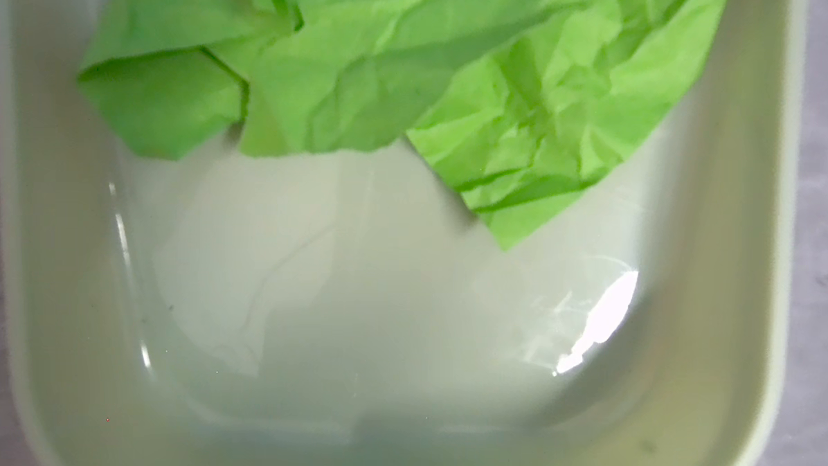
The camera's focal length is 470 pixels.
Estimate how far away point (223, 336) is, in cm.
9.3
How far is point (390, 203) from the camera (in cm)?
9.0
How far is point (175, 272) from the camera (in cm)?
9.1
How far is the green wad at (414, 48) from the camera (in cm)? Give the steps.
Real size ≈ 10.3 cm
Edges: (88, 48), (709, 48)
Apparent size = 709 - 88 = 621 px
Distance = focal length * real size / apparent size = 470 * 10.3 / 621 = 7.8 cm
